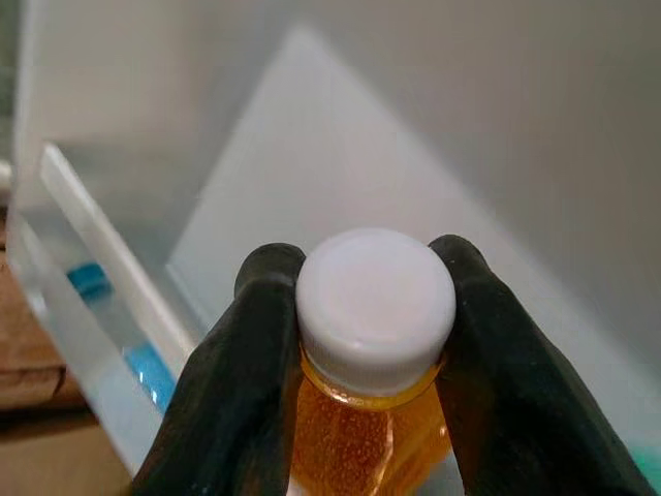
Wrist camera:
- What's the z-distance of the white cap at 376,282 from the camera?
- 0.072 meters from the camera.
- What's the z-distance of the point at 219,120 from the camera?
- 0.232 meters from the camera.
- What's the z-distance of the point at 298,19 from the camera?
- 0.189 meters from the camera.
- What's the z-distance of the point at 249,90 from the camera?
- 0.216 meters from the camera.
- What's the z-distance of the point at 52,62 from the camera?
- 0.186 meters from the camera.
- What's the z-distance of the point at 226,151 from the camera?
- 0.237 meters from the camera.
